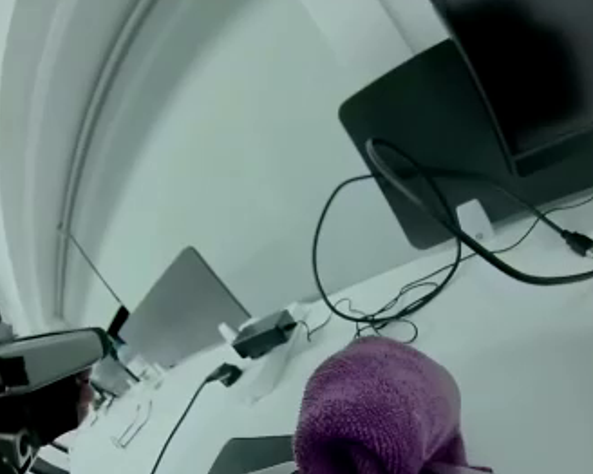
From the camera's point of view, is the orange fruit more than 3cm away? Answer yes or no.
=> not in this picture
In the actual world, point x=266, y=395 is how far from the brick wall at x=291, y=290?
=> no brick wall visible
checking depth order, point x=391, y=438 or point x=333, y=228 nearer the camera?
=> point x=391, y=438
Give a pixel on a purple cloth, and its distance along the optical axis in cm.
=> x=364, y=438, 4.9cm
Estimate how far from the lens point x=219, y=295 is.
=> 65.2cm
